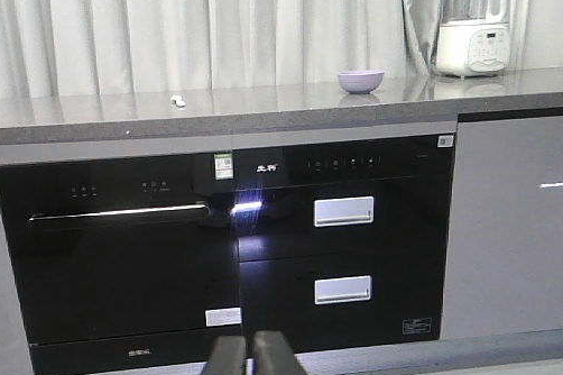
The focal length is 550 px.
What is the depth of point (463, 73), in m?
1.83
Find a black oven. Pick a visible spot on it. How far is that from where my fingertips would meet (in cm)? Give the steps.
Where the fingertips would meet: at (247, 369), depth: about 12.0 cm
Black oven: at (118, 256), depth: about 144.5 cm
Ahead = object depth - fingertip depth = 144.5 - 12.0 = 132.5 cm
Right of the fingertips: about -33.4 cm
Down from the fingertips: about 3.7 cm
Straight-line distance = sqrt(ahead^2 + right^2 + down^2) = sqrt(132.5^2 + (-33.4)^2 + 3.7^2) = 136.7 cm
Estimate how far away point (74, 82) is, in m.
1.90
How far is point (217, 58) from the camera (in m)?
1.90
